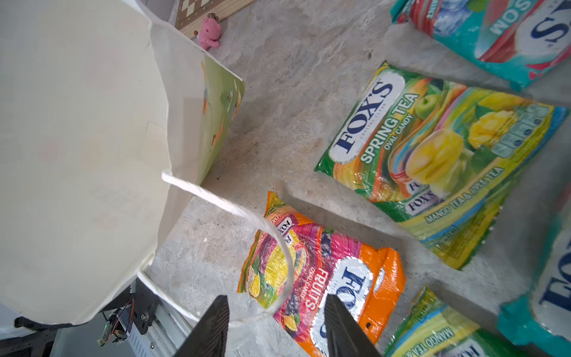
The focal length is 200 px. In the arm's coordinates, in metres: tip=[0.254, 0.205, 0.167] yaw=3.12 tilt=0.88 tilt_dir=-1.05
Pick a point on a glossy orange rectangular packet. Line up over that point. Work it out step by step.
Glossy orange rectangular packet: at (340, 267)
Where the gripper would land: (341, 275)
Error right in the picture ≈ -0.001 m
Error up in the picture ≈ 0.007 m
Picture right, in the arm's axes = (cos(yaw), sin(yaw)) = (cos(3.12), sin(3.12)) = (-1.000, 0.022)
Picture up, in the arm's axes = (-sin(yaw), cos(yaw)) = (-0.022, -1.000)
Move = error right × picture right + error up × picture up = -0.001 × (-1.000, 0.022) + 0.007 × (-0.022, -1.000) = (0.001, -0.007) m
New position = tip + move = (0.254, 0.205) + (0.001, -0.007) = (0.255, 0.198) m
Distance to move = √(0.001² + (-0.007)²) = 0.007 m
Lined up to begin with (within 0.02 m)? 0.007 < 0.02, so yes
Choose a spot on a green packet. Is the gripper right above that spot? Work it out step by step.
Green packet: at (433, 146)
Where the gripper would land: (341, 275)
Error right in the picture ≈ 0.090 m
Error up in the picture ≈ 0.106 m
Picture right, in the arm's axes = (cos(yaw), sin(yaw)) = (cos(3.12), sin(3.12)) = (-1.000, 0.022)
Picture up, in the arm's axes = (-sin(yaw), cos(yaw)) = (-0.022, -1.000)
Move = error right × picture right + error up × picture up = 0.090 × (-1.000, 0.022) + 0.106 × (-0.022, -1.000) = (-0.092, -0.104) m
New position = tip + move = (0.254, 0.205) + (-0.092, -0.104) = (0.162, 0.101) m
Distance to move = √((-0.092)² + (-0.104)²) = 0.139 m
Lined up (within 0.02 m)? 0.139 ≥ 0.02, so no
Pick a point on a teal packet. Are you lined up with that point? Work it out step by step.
Teal packet: at (512, 36)
Where the gripper would land: (341, 275)
Error right in the picture ≈ 0.152 m
Error up in the picture ≈ 0.179 m
Picture right, in the arm's axes = (cos(yaw), sin(yaw)) = (cos(3.12), sin(3.12)) = (-1.000, 0.022)
Picture up, in the arm's axes = (-sin(yaw), cos(yaw)) = (-0.022, -1.000)
Move = error right × picture right + error up × picture up = 0.152 × (-1.000, 0.022) + 0.179 × (-0.022, -1.000) = (-0.156, -0.176) m
New position = tip + move = (0.254, 0.205) + (-0.156, -0.176) = (0.098, 0.029) m
Distance to move = √((-0.156)² + (-0.176)²) = 0.235 m
Lined up (within 0.02 m)? 0.235 ≥ 0.02, so no
